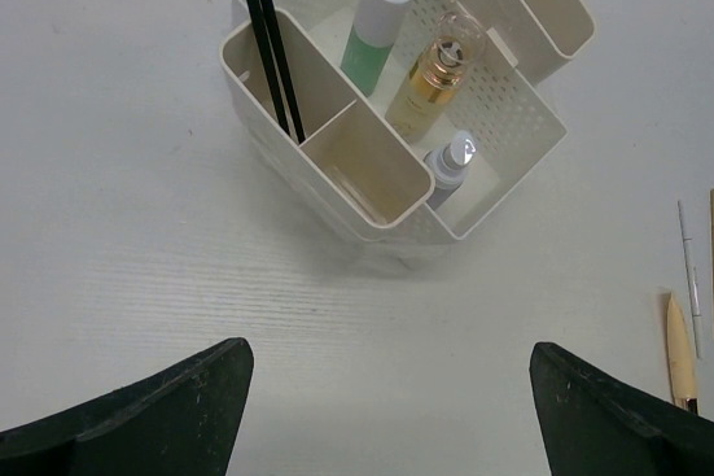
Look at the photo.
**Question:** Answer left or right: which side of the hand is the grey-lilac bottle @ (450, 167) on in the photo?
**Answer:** Right.

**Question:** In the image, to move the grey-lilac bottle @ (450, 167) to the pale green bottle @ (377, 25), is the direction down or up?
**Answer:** Up.

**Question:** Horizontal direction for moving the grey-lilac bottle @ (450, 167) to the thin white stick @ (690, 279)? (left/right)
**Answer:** Right.

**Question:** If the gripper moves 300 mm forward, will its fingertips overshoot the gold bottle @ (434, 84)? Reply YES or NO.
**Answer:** YES.

